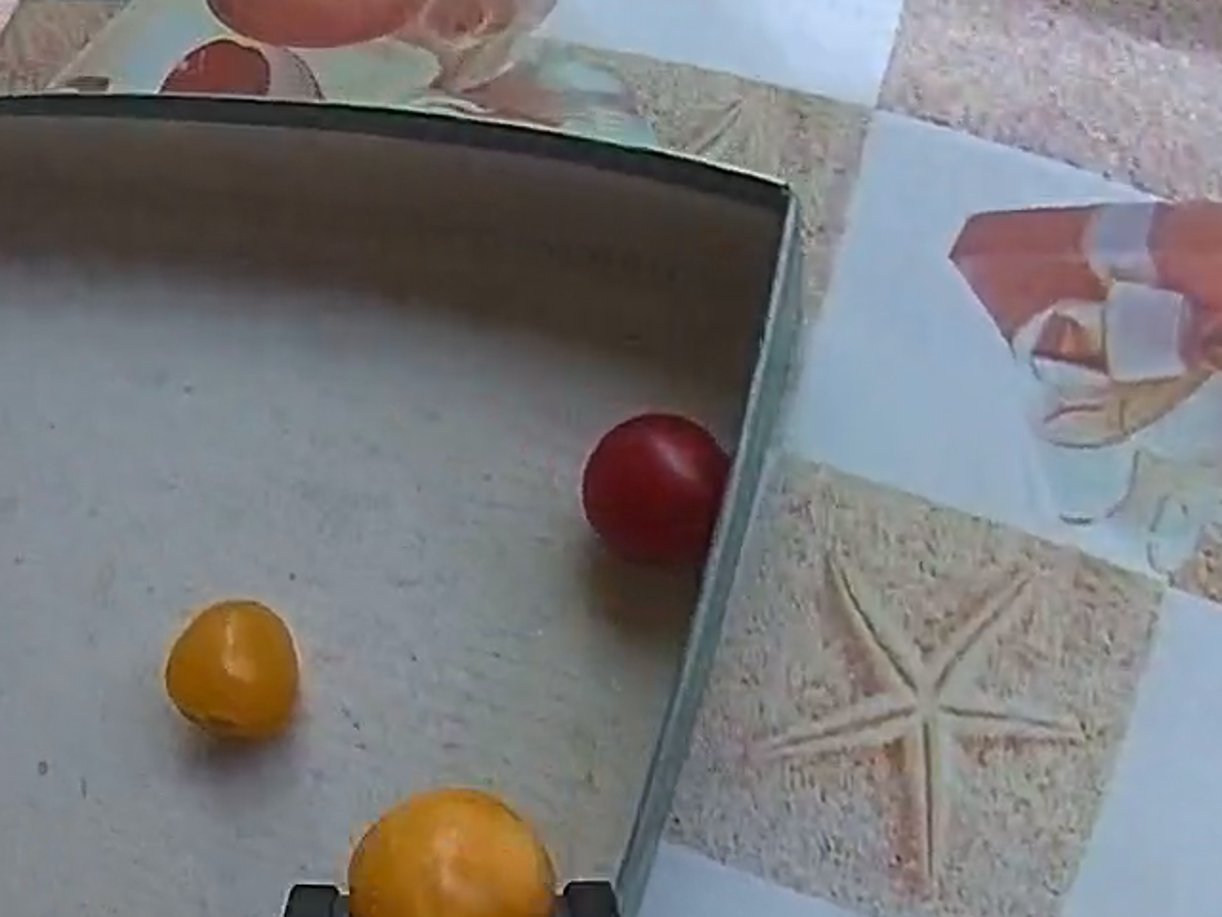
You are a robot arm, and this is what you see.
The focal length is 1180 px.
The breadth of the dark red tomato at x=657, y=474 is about 2 cm.
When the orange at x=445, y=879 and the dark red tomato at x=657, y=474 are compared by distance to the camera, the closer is the orange.
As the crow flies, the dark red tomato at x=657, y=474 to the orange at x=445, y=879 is 7 cm.
